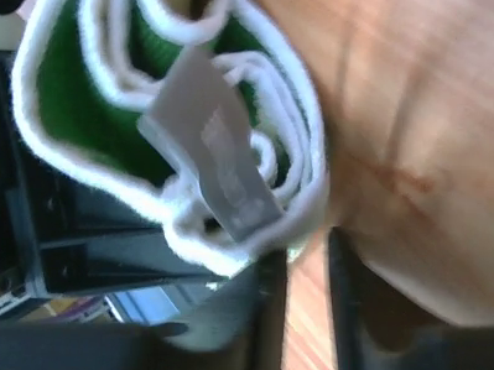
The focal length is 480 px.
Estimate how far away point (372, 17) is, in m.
0.093
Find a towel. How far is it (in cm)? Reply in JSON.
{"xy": [110, 24], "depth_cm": 11.9}
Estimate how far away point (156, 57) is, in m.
0.124
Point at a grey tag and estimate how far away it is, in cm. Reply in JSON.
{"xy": [196, 123], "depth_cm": 10.9}
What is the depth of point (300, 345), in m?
0.228
